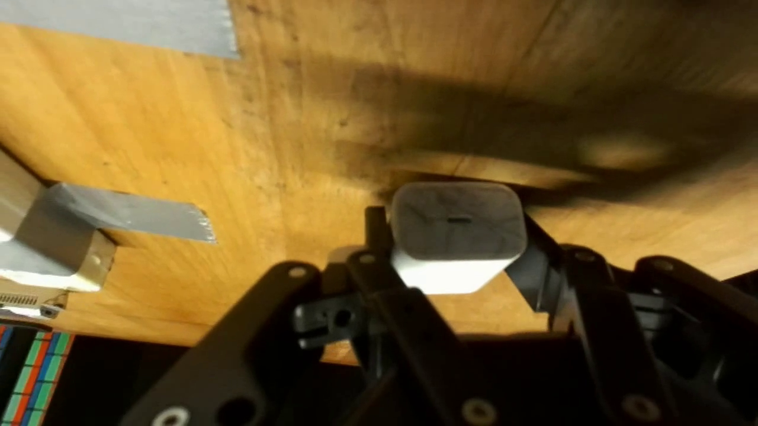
(1) How wide should I open the fingers to get around the white charger block at (456, 219) in mm?
Solution: 43 mm.
(2) From the camera, how far is the white charger block at (456, 219) in mm?
Solution: 141 mm.
